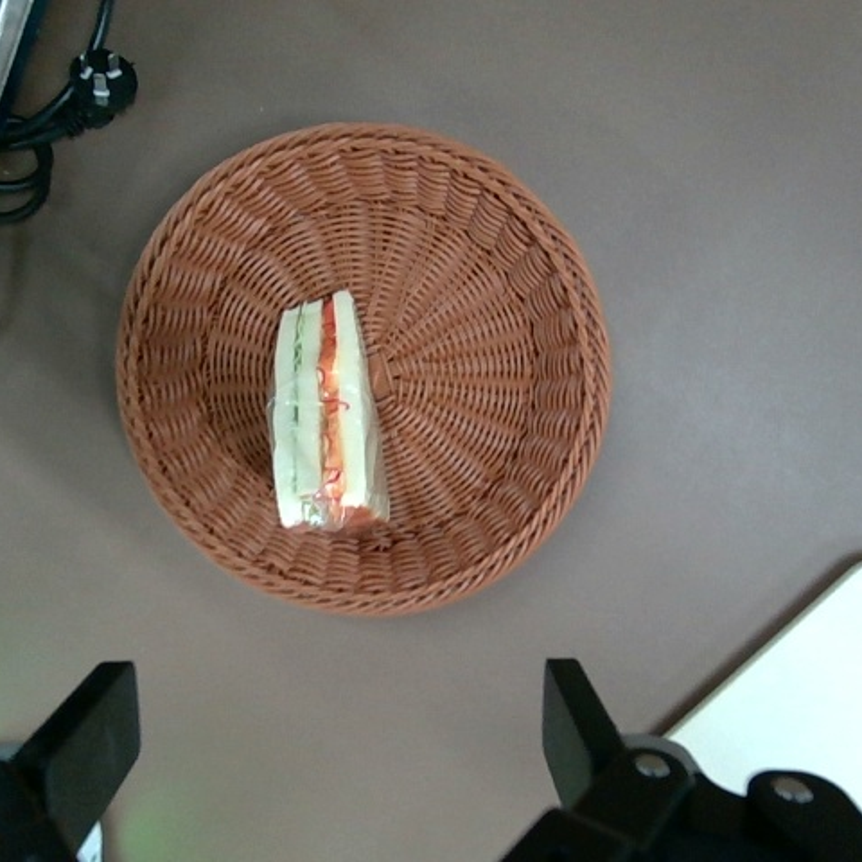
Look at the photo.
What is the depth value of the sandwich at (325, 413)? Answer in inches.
about 14.9 in
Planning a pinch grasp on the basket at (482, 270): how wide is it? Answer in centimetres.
about 28.7 cm
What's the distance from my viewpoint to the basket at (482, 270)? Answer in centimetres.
about 43.9 cm
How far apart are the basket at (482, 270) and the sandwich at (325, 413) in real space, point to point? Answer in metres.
about 0.143 m
